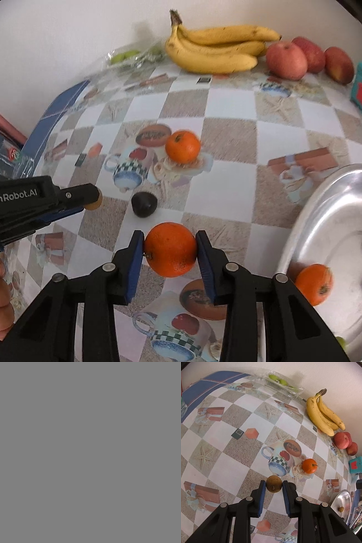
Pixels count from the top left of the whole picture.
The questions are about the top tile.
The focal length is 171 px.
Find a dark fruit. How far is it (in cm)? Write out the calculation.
Position in the image: (144, 204)
Edges: (131, 204), (157, 204)
Size in the image = 157 − 131 = 26 px
Actual size ≈ 2.6 cm
Distance = focal length × actual size / size in the image = 171 × 2.6 / 26 = 17.1 cm
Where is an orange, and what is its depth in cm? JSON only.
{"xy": [170, 253], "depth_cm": 10.3}
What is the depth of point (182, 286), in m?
0.139
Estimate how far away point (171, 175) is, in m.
0.187
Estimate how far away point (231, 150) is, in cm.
17.3
